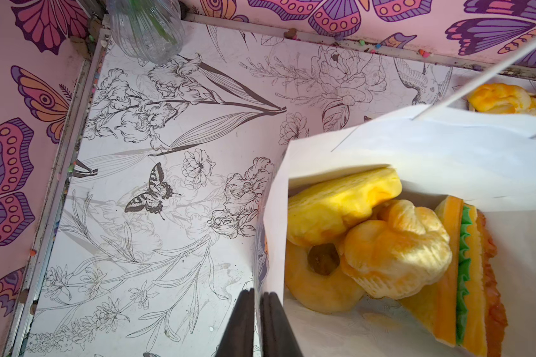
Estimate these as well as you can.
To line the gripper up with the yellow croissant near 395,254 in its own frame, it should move 9.7 cm right and 2.7 cm down.
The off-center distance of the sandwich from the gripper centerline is 15.4 cm right.
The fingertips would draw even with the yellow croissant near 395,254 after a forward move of 5.4 cm.
